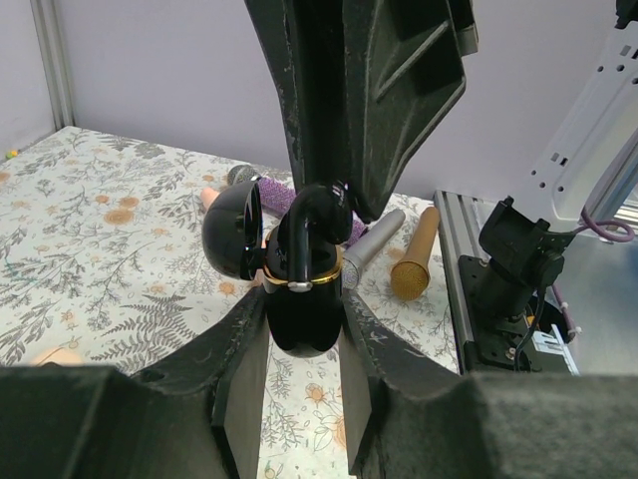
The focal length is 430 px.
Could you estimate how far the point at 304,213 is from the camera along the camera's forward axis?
0.376ft

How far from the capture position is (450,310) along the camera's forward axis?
1.855 ft

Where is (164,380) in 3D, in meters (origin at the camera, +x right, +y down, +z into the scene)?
(-0.025, 0.023, 0.070)

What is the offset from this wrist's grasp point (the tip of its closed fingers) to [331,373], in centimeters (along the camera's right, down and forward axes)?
(1.8, 11.8, 29.3)

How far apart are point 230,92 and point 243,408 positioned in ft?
2.475

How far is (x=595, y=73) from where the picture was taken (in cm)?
40.9

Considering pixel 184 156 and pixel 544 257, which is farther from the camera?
pixel 184 156

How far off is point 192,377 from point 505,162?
0.814m

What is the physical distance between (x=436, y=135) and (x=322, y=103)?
2.249 feet

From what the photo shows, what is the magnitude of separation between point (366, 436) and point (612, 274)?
29.92 inches

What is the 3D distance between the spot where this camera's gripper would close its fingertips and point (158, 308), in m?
0.373

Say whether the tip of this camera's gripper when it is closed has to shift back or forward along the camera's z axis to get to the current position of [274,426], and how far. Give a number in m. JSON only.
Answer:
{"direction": "forward", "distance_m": 0.235}

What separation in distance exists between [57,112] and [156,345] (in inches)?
23.95

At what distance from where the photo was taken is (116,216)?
0.600 meters

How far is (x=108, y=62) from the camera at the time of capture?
0.759m

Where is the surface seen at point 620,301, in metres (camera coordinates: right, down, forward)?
(0.436, 0.090, 0.623)

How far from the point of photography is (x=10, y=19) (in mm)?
657

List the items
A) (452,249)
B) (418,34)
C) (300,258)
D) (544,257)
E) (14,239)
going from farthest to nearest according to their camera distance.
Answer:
1. (452,249)
2. (14,239)
3. (544,257)
4. (418,34)
5. (300,258)

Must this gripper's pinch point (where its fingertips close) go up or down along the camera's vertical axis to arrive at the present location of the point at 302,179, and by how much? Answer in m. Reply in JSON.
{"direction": "up", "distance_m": 0.038}

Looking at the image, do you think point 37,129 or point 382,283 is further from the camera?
point 37,129

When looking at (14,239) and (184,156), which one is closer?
(14,239)

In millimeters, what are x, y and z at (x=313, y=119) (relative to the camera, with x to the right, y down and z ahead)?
(-2, -35, 126)

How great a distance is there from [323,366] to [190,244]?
0.252m

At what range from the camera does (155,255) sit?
1.789 feet

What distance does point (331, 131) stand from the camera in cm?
13.1

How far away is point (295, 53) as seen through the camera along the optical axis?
0.127 metres

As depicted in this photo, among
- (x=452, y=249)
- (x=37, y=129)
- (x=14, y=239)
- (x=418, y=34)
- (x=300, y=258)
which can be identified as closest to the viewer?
(x=300, y=258)
